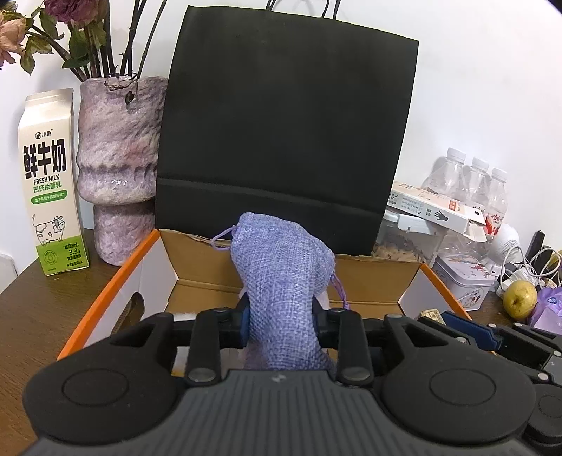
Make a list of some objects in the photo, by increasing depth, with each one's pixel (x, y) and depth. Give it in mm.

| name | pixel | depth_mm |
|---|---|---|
| stone vase | [119, 130] | 224 |
| black paper bag | [301, 120] | 240 |
| orange cardboard box | [172, 272] | 290 |
| clear plastic container | [402, 236] | 307 |
| clear plastic bottle | [448, 180] | 352 |
| clear plastic bottle | [497, 208] | 353 |
| clear plastic bottle | [478, 189] | 364 |
| clear plastic container | [453, 242] | 371 |

